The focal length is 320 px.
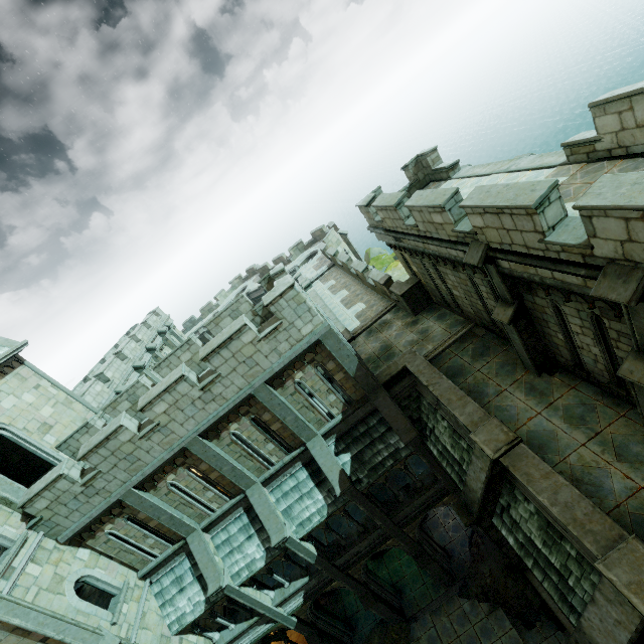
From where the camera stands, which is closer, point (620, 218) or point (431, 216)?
point (620, 218)

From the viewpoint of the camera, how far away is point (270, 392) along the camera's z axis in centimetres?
1194

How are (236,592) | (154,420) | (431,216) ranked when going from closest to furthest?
(431,216) → (154,420) → (236,592)

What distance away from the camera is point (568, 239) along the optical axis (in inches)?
228

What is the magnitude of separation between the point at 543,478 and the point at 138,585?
52.6 ft

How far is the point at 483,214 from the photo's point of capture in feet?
24.2

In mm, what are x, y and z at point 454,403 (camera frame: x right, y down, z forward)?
(4235, 2592, 10305)

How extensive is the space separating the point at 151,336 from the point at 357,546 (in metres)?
23.0

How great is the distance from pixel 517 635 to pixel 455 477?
362 inches

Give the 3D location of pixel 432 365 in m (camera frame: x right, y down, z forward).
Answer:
(4.15, 1.65, 12.12)

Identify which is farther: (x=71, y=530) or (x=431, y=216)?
(x=71, y=530)

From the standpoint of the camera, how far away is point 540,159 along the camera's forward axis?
9.80 m

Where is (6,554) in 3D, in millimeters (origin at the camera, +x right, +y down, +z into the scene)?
(-10486, 7743, 10703)

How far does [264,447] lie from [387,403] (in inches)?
208

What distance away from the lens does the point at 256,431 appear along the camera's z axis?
498 inches

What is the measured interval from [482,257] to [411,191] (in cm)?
832

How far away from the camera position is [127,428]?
1123 cm

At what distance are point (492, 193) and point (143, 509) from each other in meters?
15.6

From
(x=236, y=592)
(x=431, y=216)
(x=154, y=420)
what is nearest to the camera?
(x=431, y=216)

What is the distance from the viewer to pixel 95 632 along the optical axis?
11109 mm

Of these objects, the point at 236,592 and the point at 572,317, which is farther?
the point at 236,592

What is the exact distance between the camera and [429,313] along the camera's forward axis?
1570 centimetres

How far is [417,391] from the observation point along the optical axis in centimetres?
1309
